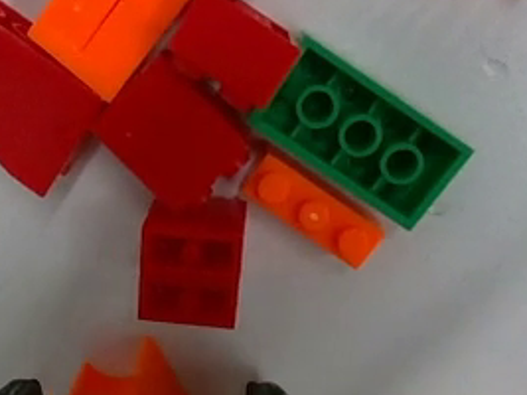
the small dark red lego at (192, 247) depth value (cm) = 12.0
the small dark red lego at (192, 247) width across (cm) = 1.6
